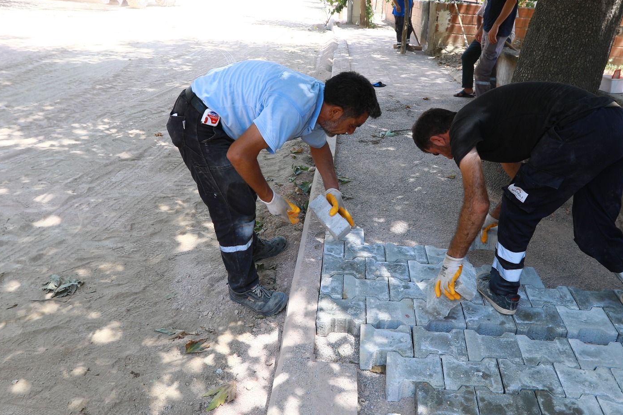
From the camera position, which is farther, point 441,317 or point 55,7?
point 55,7

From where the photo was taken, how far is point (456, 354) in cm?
264

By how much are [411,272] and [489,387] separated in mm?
947

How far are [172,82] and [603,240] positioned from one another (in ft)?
24.7

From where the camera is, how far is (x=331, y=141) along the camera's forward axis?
232 inches

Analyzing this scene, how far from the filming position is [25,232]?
407 cm

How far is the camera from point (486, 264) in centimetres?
359

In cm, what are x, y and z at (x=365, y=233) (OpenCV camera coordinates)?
(41, 18, 390)

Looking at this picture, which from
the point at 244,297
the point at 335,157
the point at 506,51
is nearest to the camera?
the point at 244,297

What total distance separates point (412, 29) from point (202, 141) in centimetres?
1170

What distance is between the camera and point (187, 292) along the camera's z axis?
11.4ft

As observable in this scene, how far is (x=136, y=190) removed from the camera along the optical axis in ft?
15.9

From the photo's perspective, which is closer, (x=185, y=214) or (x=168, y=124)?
(x=168, y=124)

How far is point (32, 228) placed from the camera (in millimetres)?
4132

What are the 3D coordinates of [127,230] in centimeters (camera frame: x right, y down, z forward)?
(-138, 17, 416)

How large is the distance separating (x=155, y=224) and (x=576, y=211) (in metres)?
3.01

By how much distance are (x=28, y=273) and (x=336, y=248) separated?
2.00 meters

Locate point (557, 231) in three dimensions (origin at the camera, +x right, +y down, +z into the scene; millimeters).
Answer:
(1905, 178, 4047)

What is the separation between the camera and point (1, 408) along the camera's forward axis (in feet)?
8.62

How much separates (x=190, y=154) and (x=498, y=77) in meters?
5.74

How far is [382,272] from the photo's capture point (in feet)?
10.8

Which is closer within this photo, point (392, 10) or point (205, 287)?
point (205, 287)

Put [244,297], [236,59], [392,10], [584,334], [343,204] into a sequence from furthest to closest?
[392,10] > [236,59] > [343,204] > [244,297] > [584,334]
